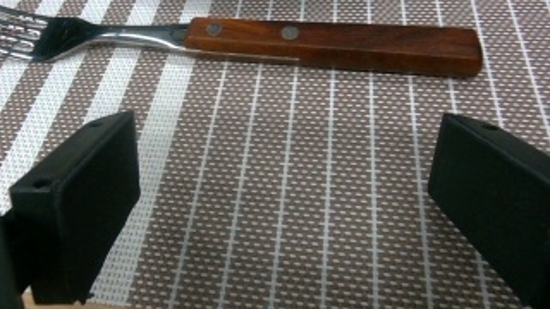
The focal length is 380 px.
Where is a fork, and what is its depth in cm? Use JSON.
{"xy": [435, 52], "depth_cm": 12.0}
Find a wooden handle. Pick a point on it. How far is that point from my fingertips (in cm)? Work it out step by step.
Where the fingertips would meet: pixel (276, 138), depth ~ 11.2 cm
Wooden handle: pixel (360, 47), depth ~ 12.4 cm
Ahead = object depth - fingertip depth = 12.4 - 11.2 = 1.2 cm
Right of the fingertips ~ 2.9 cm
Down from the fingertips ~ -2.9 cm
Total distance = sqrt(ahead**2 + right**2 + down**2) = sqrt(1.2**2 + 2.9**2 + (-2.9)**2) = 4.3 cm
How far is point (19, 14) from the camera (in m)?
0.160
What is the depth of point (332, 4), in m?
0.146
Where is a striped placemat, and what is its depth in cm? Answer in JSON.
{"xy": [289, 229], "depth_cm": 10.3}
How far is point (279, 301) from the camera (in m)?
0.094
